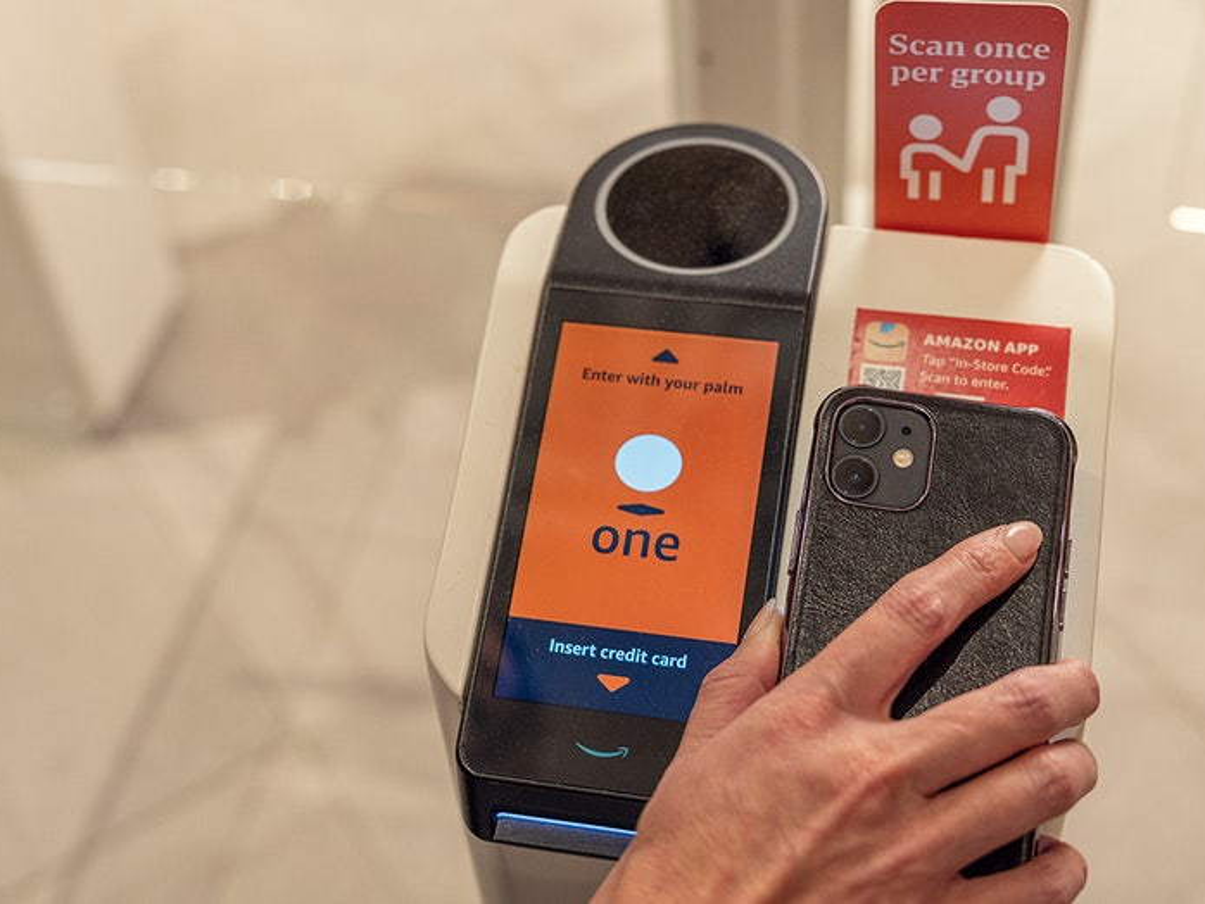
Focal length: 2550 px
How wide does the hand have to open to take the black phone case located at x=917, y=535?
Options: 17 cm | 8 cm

8 cm

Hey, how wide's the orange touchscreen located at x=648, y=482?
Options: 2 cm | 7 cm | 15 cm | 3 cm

7 cm

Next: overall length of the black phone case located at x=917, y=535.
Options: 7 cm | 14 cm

14 cm

